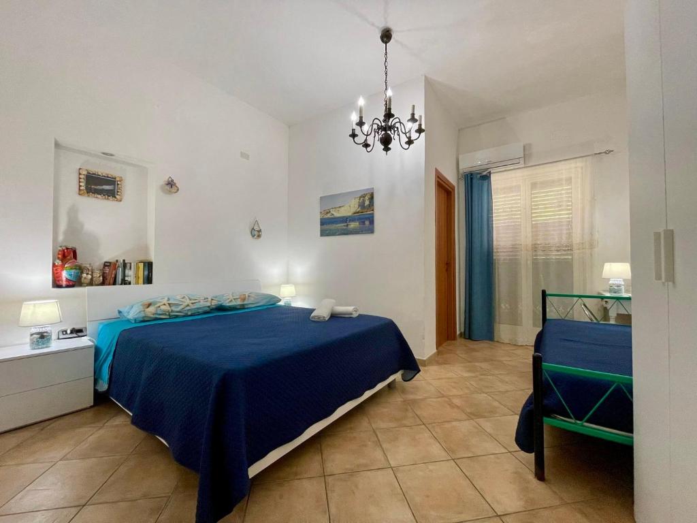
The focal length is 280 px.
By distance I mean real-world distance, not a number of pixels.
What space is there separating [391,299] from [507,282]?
5.99 feet

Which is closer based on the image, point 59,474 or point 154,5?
point 59,474

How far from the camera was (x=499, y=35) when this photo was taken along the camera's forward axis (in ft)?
8.36

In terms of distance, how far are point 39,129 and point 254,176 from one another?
6.57 ft

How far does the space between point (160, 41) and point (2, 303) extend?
8.41ft

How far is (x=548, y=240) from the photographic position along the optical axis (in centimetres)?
365

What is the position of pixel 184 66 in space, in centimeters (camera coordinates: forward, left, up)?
(304, 175, 208)

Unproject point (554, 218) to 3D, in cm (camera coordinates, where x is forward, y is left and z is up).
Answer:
(363, -263, 54)

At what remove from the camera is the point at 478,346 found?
374 cm

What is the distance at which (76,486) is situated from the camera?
1.38m

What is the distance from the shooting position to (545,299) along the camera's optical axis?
119 inches

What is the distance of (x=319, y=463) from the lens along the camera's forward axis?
1.55m

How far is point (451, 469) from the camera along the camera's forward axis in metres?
1.50

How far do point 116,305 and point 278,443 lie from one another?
2.13m

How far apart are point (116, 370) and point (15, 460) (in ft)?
1.91

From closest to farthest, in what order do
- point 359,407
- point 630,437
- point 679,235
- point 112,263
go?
point 679,235
point 630,437
point 359,407
point 112,263

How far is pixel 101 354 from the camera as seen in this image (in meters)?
2.19

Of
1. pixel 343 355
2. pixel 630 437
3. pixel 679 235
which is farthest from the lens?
pixel 343 355

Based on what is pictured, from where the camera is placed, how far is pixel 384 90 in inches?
135

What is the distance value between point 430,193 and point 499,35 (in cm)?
148

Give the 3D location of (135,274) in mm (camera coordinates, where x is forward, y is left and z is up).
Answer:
(2766, 2069, -123)

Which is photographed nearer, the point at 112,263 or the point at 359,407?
the point at 359,407

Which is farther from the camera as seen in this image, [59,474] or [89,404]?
[89,404]
